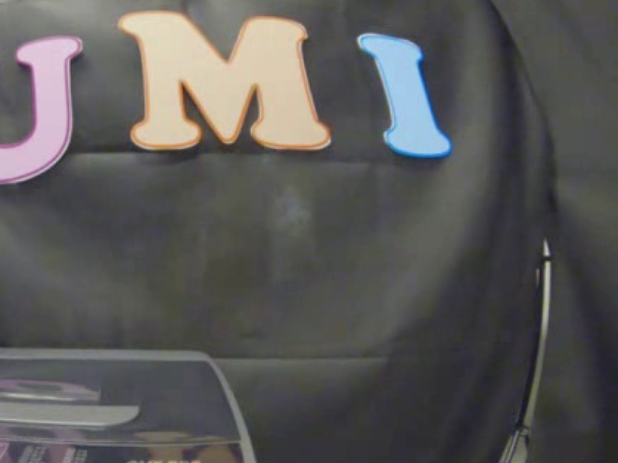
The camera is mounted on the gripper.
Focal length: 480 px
Query: the depth at the surface at (93, 338)? No need to be exact. Say it as you would aloud.
Result: Sixty-three centimetres.
Query: Which has more distance from the camera: the surface at (75, 186) or the surface at (350, 249)?
Result: The surface at (350, 249).
Query: how far the surface at (75, 186) from the surface at (388, 37)
No need to be exact. Say it as you would aloud.
Result: Sixty-six centimetres.
